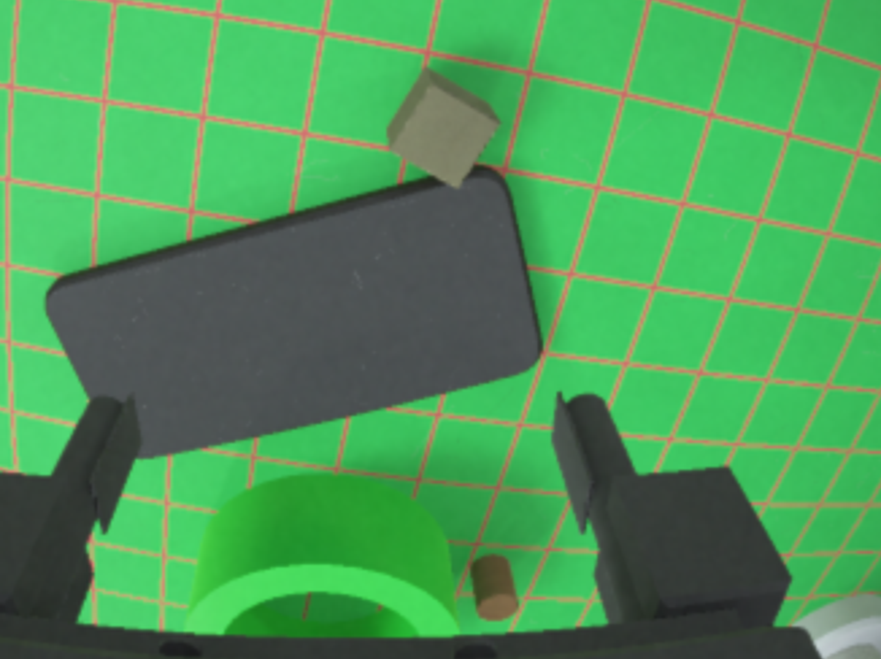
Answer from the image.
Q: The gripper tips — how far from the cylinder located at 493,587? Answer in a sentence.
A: The gap from the gripper tips to the cylinder located at 493,587 is around 19.3 cm.
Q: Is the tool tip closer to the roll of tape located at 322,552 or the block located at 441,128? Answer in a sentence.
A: Out of the roll of tape located at 322,552 and the block located at 441,128, the TCP is closer to the block.
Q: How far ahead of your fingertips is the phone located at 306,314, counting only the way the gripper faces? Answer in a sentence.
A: The axial distance from the jaws to the phone located at 306,314 is 10.8 cm.
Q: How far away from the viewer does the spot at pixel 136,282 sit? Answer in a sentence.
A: The range from the camera to the spot at pixel 136,282 is 25.4 cm.
